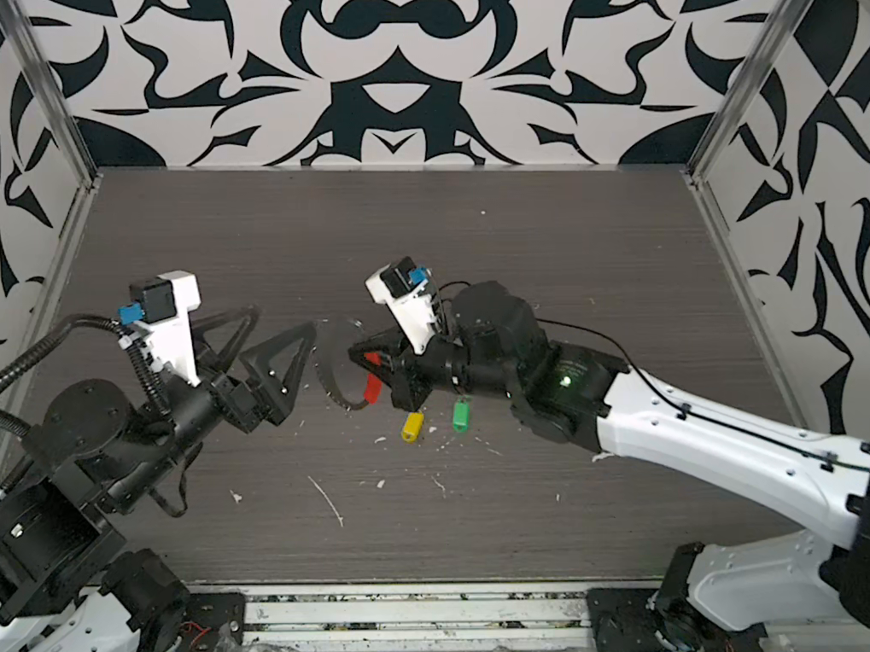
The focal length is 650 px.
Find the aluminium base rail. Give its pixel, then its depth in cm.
(294, 629), 76.3 cm
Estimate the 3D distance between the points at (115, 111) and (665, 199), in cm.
102.8
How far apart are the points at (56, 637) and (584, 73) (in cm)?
107.3
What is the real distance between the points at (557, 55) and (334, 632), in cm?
92.2
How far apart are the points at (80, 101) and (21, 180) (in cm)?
17.9
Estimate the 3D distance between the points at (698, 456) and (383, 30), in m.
0.790
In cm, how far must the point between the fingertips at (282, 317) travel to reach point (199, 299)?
10.1
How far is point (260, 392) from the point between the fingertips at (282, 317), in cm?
10.5
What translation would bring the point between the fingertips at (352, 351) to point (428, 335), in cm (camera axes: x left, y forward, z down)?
-7.9, -7.2, -2.9
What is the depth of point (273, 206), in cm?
125.5
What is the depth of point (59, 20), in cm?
103.2
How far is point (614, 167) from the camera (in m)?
1.267
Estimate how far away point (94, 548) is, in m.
0.469
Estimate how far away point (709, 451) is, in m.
0.487
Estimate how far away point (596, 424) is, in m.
0.539
